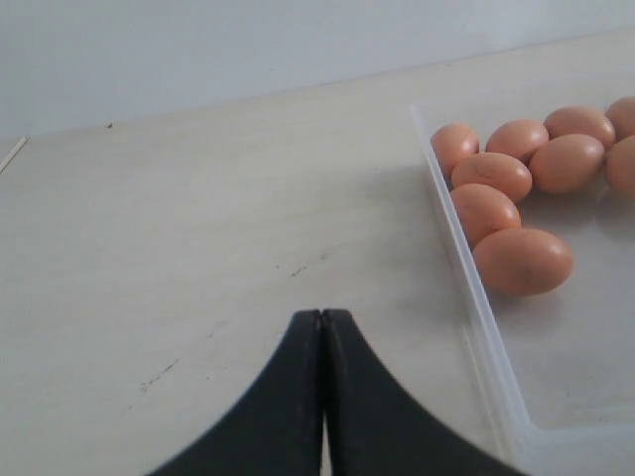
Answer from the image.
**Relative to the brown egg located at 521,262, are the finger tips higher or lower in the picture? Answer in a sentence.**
The finger tips are lower in the picture.

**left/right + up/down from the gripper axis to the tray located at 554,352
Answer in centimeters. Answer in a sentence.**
To center the tray located at 554,352 on the tool axis, the gripper moves 13.5 centimeters right and 10.0 centimeters down.

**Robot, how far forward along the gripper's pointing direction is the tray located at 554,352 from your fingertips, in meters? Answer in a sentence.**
In the pointing direction, the distance still to close between the jaws and the tray located at 554,352 is 0.136 meters.

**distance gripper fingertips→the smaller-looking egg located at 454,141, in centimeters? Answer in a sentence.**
The gap from the gripper tips to the smaller-looking egg located at 454,141 is around 31.2 centimeters.

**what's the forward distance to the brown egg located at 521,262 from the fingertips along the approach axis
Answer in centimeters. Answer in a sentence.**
The forward distance from the fingertips along the gripper's pointing direction to the brown egg located at 521,262 is 15.9 centimeters.

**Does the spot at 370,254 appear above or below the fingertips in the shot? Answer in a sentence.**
The spot at 370,254 appears above the fingertips in the shot.

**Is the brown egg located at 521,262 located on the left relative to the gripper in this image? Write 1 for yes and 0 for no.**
0

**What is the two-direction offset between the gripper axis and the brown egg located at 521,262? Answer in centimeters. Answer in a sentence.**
In gripper coordinates, pointing the fingers straight at the brown egg located at 521,262 calls for a shift of 11.9 centimeters right and 5.5 centimeters down.

